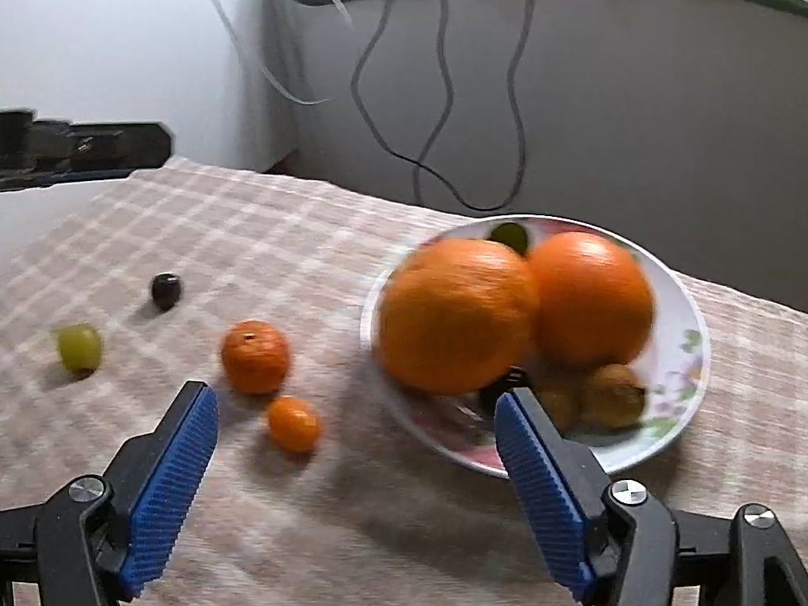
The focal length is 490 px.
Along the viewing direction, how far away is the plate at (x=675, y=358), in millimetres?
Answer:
202mm.
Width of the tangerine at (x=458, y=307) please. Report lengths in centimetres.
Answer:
6.3cm.
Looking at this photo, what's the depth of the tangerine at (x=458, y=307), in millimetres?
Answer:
180mm.
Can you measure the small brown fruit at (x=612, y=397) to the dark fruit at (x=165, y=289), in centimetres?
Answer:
27.6cm.
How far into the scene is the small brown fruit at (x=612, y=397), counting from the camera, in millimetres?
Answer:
179mm.
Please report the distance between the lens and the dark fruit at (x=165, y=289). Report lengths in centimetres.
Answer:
31.8cm.
